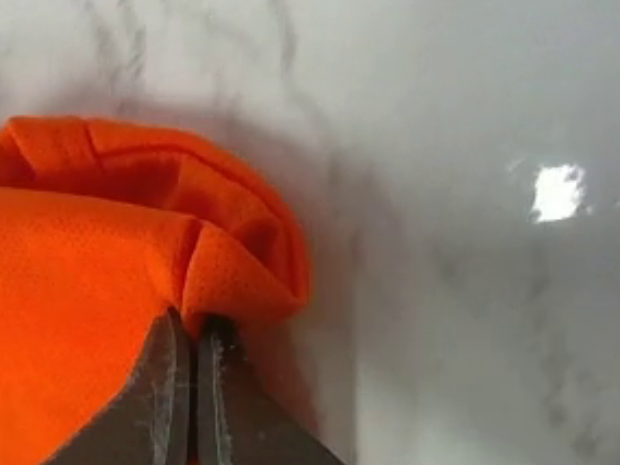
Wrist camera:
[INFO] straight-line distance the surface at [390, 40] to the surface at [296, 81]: 2.0 cm.
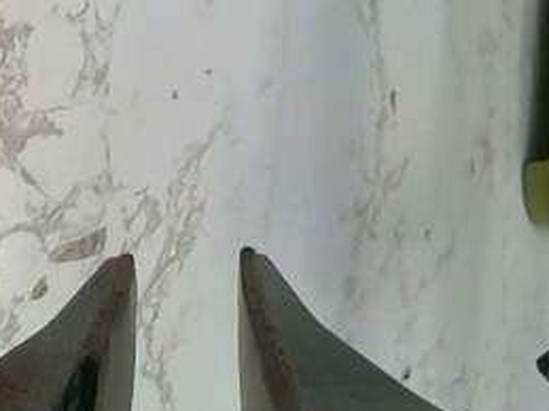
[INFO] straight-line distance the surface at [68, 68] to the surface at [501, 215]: 43.0 cm.
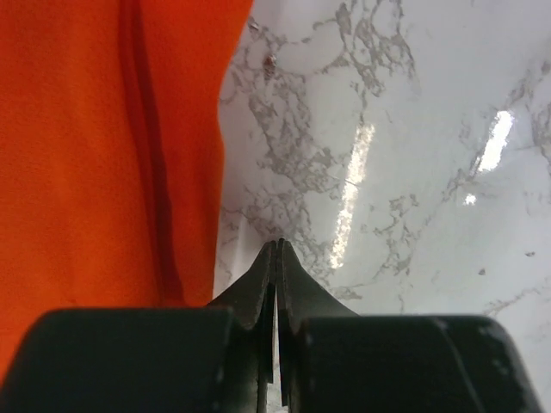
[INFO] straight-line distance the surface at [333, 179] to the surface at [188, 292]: 8.0 cm.
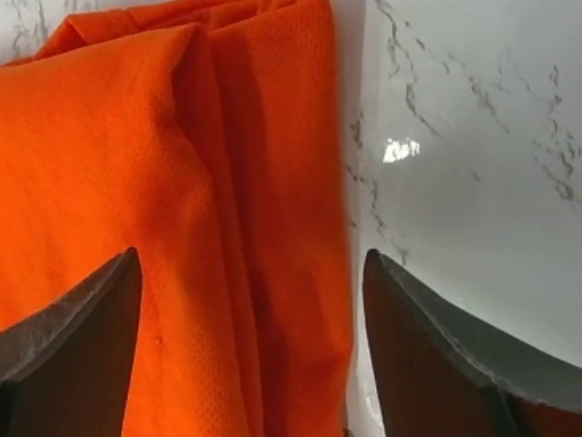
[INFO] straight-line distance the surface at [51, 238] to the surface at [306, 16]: 10.4 cm.
